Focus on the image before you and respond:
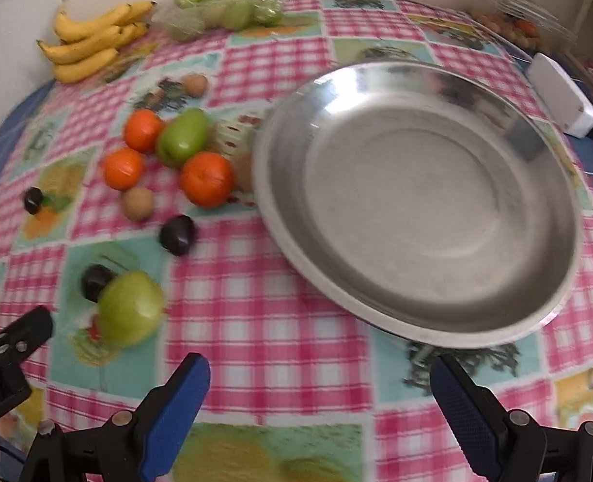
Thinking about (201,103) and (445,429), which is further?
(201,103)

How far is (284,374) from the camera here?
0.497 feet

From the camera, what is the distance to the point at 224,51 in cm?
30.7

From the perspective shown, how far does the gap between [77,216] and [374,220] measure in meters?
0.26

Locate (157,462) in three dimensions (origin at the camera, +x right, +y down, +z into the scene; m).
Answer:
(-0.039, 0.058, 0.057)

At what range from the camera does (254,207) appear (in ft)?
0.66

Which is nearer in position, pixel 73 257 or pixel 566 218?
pixel 566 218

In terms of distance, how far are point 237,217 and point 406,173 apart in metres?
0.12

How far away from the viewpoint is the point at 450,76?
0.21 meters

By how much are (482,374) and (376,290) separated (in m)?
0.08

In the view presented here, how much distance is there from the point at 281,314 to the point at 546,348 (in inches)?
7.00

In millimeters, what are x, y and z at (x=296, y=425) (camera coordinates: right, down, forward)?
(-2, 98, 137)

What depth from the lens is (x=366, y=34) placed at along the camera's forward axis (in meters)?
0.30

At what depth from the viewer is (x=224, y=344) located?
0.16 meters

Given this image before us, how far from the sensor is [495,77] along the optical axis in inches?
10.10

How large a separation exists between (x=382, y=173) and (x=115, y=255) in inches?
8.22

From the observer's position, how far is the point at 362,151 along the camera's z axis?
0.21m

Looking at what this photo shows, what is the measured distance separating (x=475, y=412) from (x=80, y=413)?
0.24 m

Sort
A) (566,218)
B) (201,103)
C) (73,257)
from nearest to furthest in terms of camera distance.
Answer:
(566,218) → (73,257) → (201,103)

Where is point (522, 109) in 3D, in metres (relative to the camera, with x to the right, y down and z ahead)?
(0.240, -0.154, 0.232)

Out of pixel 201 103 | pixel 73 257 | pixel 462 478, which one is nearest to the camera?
pixel 462 478

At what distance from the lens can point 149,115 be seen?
0.22 meters
